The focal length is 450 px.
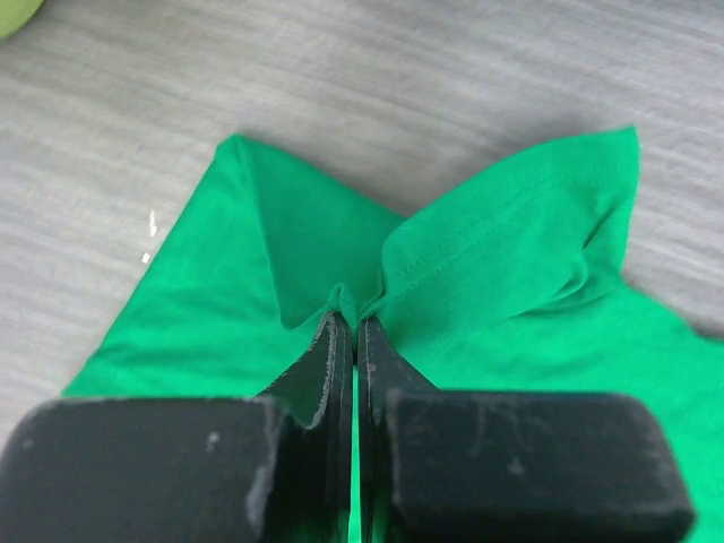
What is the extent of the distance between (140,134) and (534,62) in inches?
7.33

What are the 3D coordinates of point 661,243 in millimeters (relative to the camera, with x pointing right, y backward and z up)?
(140, -207, 14)

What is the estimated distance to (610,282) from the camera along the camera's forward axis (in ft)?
0.663

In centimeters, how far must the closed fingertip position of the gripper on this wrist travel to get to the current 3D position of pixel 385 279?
5.7

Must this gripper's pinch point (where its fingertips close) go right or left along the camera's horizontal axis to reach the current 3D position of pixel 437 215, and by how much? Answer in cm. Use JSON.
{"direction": "right", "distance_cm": 3.6}

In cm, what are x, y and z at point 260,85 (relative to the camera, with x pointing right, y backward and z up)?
(-4.8, -20.5, 8.8)

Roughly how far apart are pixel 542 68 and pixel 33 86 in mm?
239

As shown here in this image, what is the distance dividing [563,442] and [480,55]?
0.204 m

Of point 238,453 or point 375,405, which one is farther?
point 375,405

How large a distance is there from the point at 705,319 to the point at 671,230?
0.155 ft

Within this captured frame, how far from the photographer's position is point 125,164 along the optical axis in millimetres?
214

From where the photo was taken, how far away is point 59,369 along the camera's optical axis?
231 mm

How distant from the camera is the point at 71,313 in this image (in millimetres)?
226

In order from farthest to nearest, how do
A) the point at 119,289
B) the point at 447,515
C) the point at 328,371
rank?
the point at 119,289, the point at 328,371, the point at 447,515

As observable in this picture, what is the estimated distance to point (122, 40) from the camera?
0.673 feet

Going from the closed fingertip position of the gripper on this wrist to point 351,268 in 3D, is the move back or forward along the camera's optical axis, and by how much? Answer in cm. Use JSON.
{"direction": "forward", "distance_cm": 6.0}

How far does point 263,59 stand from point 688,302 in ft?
0.759

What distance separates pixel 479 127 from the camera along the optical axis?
20.3 cm

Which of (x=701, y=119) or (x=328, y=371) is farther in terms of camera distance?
(x=701, y=119)

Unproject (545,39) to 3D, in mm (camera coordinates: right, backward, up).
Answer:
(82, -196, 105)

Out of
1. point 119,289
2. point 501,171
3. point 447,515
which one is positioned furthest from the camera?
point 119,289

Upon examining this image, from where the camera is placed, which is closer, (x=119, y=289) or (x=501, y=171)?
(x=501, y=171)

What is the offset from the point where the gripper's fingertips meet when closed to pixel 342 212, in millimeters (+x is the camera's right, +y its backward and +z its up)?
(-6, -57, 47)

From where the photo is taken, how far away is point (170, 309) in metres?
0.219

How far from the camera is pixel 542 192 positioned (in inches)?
7.61

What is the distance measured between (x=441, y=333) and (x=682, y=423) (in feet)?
0.430

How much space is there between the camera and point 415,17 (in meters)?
0.198
